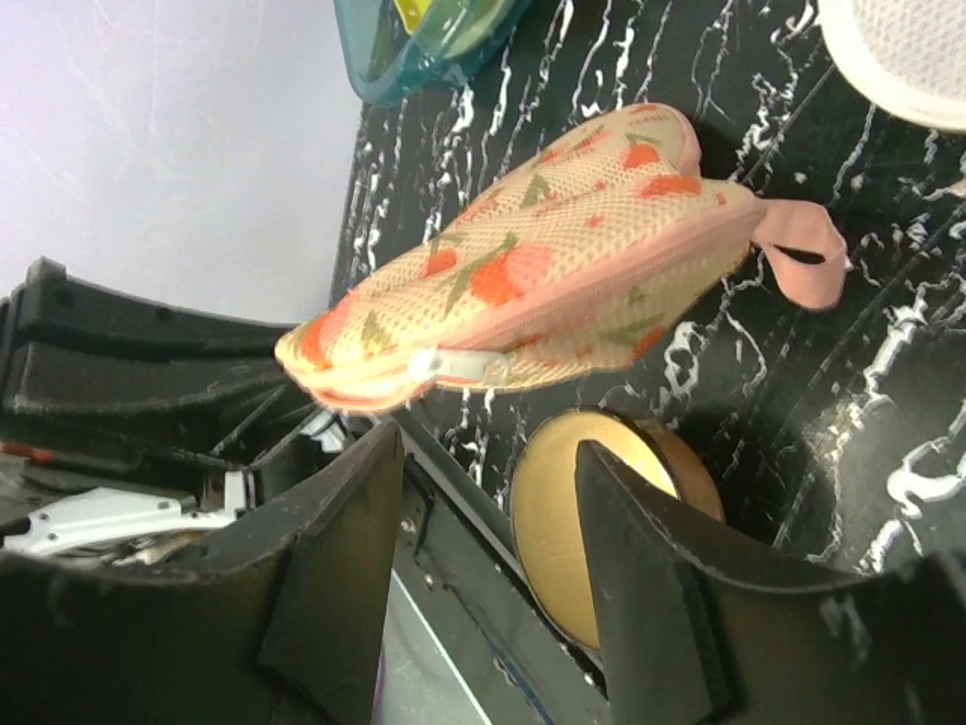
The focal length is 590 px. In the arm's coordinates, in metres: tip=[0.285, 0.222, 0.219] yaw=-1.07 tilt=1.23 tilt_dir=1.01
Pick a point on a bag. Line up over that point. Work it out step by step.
Bag: pixel (568, 268)
Where the gripper would land: (842, 434)
Offset right in the image: about 0.001 m
Offset up in the image: about 0.051 m
Image right, in the arm's axes = (cos(yaw), sin(yaw)) = (cos(-1.07), sin(-1.07)) = (0.480, -0.877)
Image up, in the arm's axes = (-sin(yaw), cos(yaw)) = (0.877, 0.480)
Move = offset right * image right + offset up * image up = 0.001 * (0.480, -0.877) + 0.051 * (0.877, 0.480) = (0.045, 0.024) m
Target = tip + move = (0.285, 0.222) + (0.045, 0.024) = (0.330, 0.246) m
Length of the move = sqrt(0.045^2 + 0.024^2) = 0.051 m
Lined up before the move (within 0.02 m)? 0.051 >= 0.02, so no
